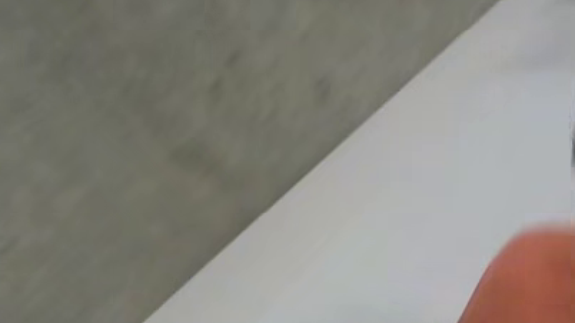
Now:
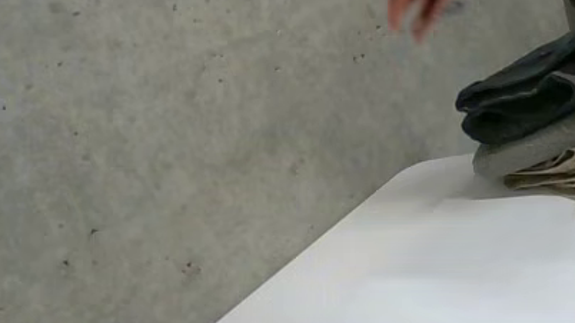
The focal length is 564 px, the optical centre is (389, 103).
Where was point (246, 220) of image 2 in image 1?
[366, 42]
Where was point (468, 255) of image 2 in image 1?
out of view
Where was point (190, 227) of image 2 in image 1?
[316, 51]
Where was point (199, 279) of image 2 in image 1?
[331, 97]
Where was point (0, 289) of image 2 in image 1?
[168, 108]
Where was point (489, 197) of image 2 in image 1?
out of view
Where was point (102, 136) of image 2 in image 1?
out of view
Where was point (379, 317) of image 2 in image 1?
[501, 109]
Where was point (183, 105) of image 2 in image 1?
out of view
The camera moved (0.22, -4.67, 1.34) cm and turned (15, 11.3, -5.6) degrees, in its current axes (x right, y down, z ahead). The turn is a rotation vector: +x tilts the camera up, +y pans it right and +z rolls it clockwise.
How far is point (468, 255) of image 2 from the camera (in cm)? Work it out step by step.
Same point in image 1: out of view, so can't triangulate
Depth ≈ 57.7 cm
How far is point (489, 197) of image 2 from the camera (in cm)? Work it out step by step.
Same point in image 1: out of view, so can't triangulate
Depth ≈ 69.6 cm
